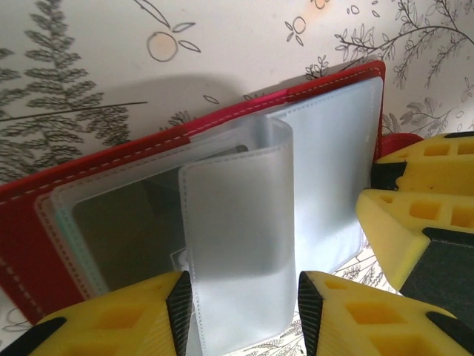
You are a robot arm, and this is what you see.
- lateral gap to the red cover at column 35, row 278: Left by 59mm
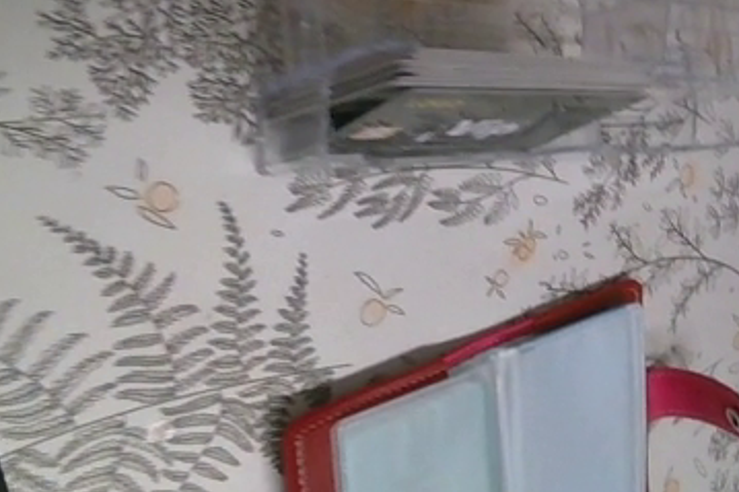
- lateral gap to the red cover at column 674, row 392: Right by 115mm
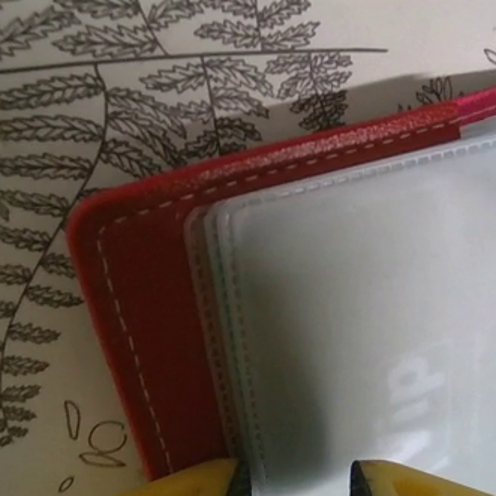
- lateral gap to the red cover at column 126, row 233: Left by 23mm
